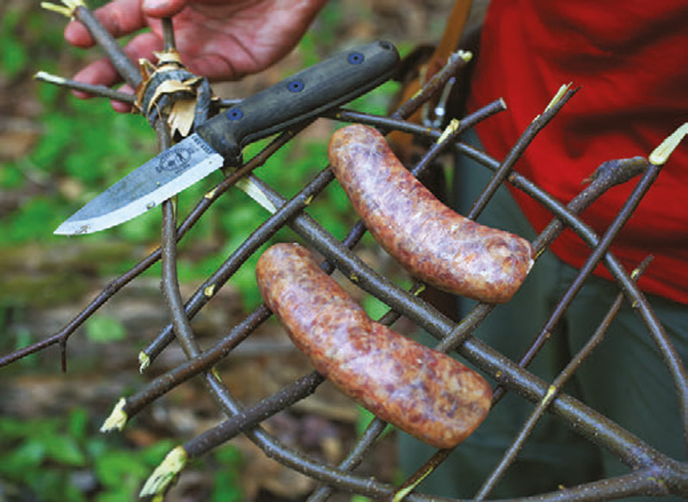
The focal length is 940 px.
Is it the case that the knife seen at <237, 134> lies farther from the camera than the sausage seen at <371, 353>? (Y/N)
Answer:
Y
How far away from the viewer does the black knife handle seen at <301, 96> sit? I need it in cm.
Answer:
The depth is 57.4 centimeters.
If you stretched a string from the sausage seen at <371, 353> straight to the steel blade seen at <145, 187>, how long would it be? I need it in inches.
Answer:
Around 6.9 inches, point to point.
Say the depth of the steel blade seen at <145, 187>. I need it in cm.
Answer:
It's 55.3 centimeters away.
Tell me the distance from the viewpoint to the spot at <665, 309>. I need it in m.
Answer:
Around 0.575 meters.
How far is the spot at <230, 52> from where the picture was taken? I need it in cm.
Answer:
69.4 centimeters from the camera.
